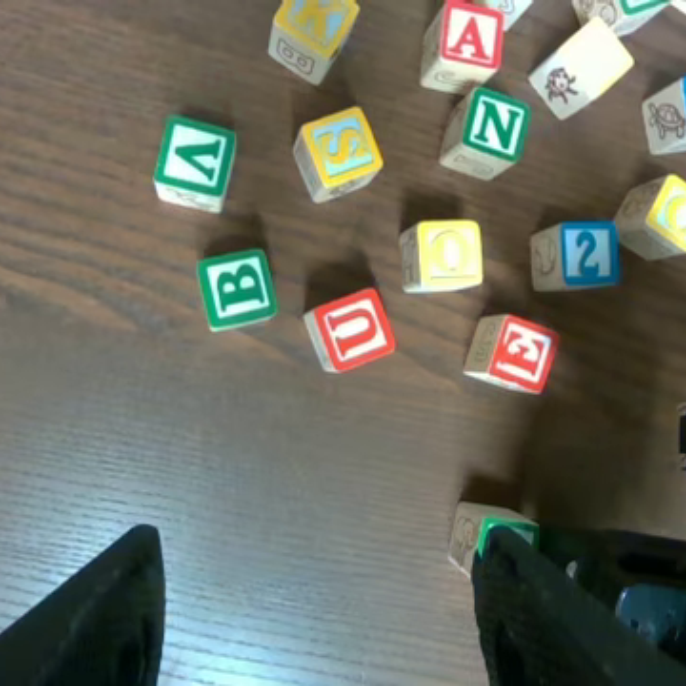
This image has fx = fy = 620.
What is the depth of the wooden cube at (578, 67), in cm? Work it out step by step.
True size ≈ 3.0 cm
Edges: (560, 45), (601, 93)
Size in the image = √((601 - 560)² + (93 - 45)²) = 63 px
Distance from the camera = focal length · true size / size in the image = 620 · 3.0 / 63 = 29.5 cm
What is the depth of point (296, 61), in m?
0.29
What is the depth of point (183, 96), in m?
0.29
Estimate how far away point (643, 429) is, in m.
0.33
